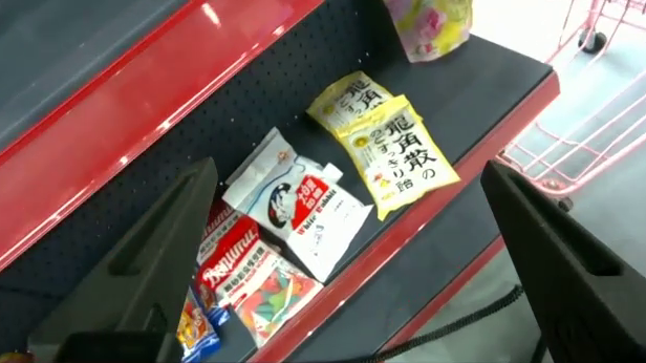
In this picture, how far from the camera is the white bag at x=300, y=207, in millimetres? 543 mm
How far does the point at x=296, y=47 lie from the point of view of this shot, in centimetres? 59.2 cm
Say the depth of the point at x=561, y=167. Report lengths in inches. 37.6 in
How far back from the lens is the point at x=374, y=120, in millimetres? 602 mm
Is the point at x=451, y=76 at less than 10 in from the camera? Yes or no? No
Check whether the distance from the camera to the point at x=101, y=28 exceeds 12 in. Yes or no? No
